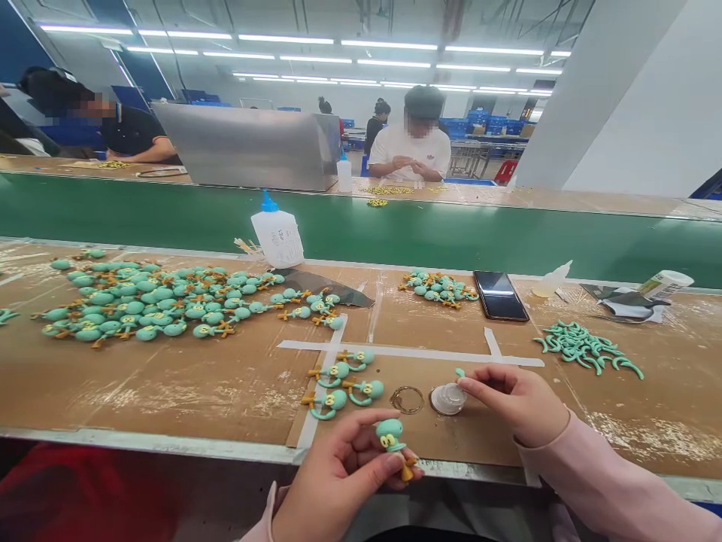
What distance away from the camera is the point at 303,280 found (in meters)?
0.519

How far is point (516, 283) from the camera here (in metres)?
0.494

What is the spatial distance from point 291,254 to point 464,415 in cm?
46.8

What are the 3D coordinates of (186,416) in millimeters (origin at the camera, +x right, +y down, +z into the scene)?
(-203, 227, 309)

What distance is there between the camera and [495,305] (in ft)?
1.440

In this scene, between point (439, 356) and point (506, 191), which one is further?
point (506, 191)

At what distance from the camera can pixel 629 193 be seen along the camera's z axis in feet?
3.747

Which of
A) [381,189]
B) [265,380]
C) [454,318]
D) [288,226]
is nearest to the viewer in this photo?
[265,380]

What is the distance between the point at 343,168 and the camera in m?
1.026

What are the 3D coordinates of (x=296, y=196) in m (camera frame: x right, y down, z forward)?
(-0.334, -0.520, 1.314)

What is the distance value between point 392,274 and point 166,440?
1.441ft

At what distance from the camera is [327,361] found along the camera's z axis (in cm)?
35.2

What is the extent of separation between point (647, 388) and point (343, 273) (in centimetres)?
55.3

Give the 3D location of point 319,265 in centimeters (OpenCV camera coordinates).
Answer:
(-9.3, -1.8, 56.3)

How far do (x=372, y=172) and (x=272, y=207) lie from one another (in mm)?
1238

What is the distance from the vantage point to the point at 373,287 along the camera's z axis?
490 millimetres

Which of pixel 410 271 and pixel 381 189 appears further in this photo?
pixel 381 189

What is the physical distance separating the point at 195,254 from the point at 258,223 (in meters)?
0.273

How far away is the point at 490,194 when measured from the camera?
3.767ft

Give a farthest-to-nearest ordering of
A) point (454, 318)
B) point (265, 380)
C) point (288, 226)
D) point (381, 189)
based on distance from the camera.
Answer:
1. point (381, 189)
2. point (288, 226)
3. point (454, 318)
4. point (265, 380)

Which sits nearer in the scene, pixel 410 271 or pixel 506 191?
pixel 410 271

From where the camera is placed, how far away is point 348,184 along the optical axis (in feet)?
3.541

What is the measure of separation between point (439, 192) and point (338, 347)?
1100 mm
